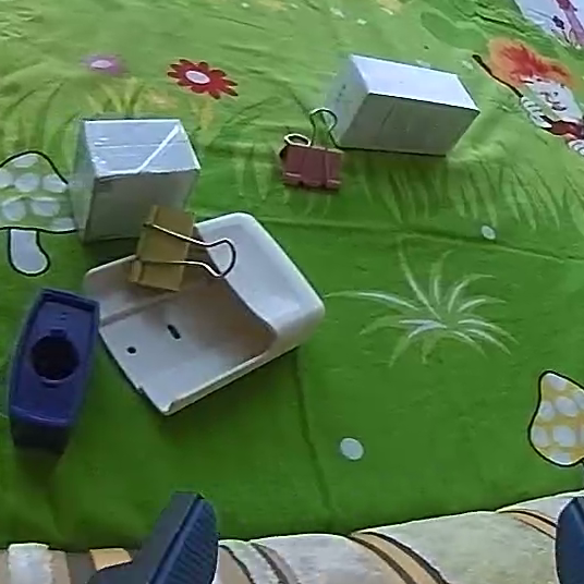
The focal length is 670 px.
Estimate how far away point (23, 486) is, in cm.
19.9
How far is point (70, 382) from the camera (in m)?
0.20
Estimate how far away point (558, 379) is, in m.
0.35
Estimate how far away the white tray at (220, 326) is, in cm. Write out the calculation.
Real size ~ 8.2 cm
Edge pixels: (109, 354), (288, 257)
Size in the image = sqrt((288 - 109)**2 + (354 - 257)**2) = 204 px
Depth = focal length * real size / size in the image = 670 * 8.2 / 204 = 26.9 cm
